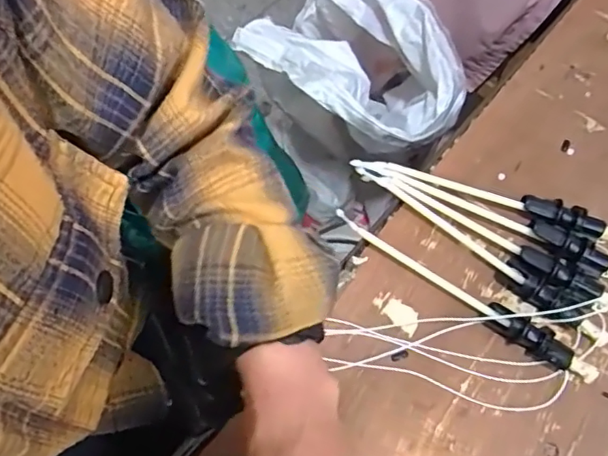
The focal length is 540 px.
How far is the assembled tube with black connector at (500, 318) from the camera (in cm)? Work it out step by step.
Edges: (339, 209), (594, 379)
True size ≈ 23.1 cm
Size in pixels = √((594 - 339)² + (379 - 209)²) = 306 px
Distance = focal length × true size / size in pixels = 540 × 23.1 / 306 = 40.8 cm
